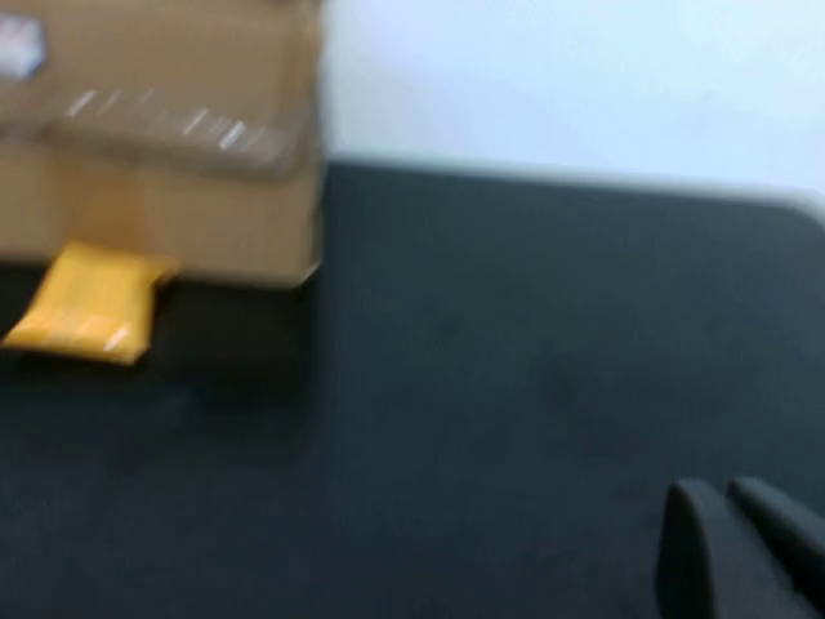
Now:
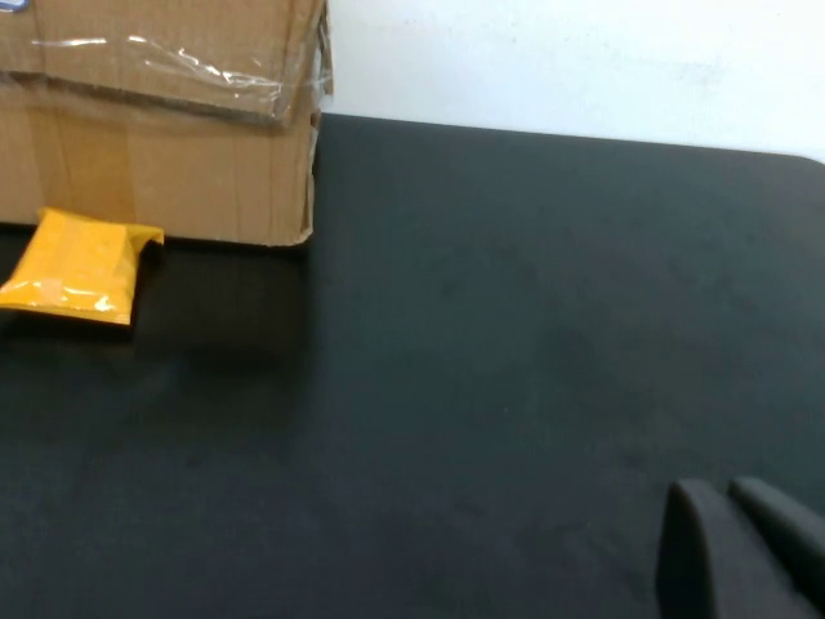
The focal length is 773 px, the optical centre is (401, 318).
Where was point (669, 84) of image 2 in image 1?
[664, 124]
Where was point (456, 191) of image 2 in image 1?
[455, 229]
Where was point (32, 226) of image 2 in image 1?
[42, 266]
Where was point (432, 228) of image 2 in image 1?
[431, 266]
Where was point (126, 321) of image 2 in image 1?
[134, 359]
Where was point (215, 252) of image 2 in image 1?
[222, 290]
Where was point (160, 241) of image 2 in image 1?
[169, 280]
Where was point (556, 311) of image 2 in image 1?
[548, 349]
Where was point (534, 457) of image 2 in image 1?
[524, 495]
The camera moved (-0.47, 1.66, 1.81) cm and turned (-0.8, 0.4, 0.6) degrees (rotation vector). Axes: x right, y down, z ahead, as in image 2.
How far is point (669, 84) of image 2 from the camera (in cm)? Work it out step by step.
Same point in image 1: (664, 124)
Lens distortion: small
With the camera's turn undone = (664, 124) rotated by (0.8, -0.4, -0.6) degrees = (657, 110)
Parallax in y = 110 - 84 = 26 px
Pixels from centre = 110 - 318 = -208 px
Depth = (focal length * move down - pixels from centre * move ahead) / parallax = (773 * 1.66 - (-208) * 1.81) / 26 = (1283.18 - (-376.48)) / 26 = 1659.66 / 26 = 63.8 cm
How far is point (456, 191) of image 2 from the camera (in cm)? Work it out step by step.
Same point in image 1: (455, 229)
Lens distortion: small
With the camera's turn undone = (455, 229) rotated by (0.8, -0.4, -0.6) degrees = (449, 218)
Parallax in y = 218 - 191 = 27 px
Pixels from centre = 218 - 318 = -100 px
Depth = (focal length * move down - pixels from centre * move ahead) / parallax = (773 * 1.66 - (-100) * 1.81) / 27 = (1283.18 - (-181)) / 27 = 1464.18 / 27 = 54.2 cm
